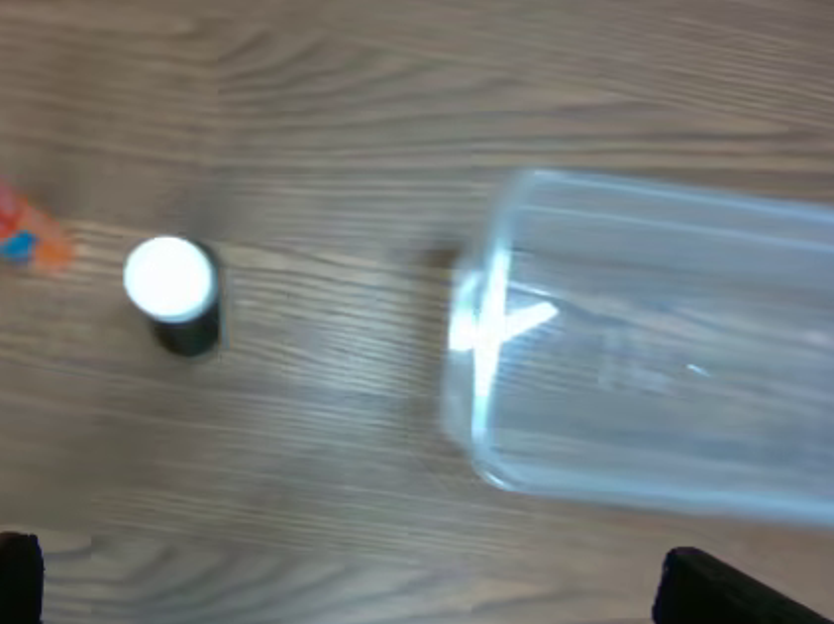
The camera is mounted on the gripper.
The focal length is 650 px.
<question>can u tell if the container at column 712, row 343 is left or right of gripper</question>
<answer>Right</answer>
<question>What's the z-distance of the container at column 712, row 343 from the camera?</question>
<answer>372 millimetres</answer>
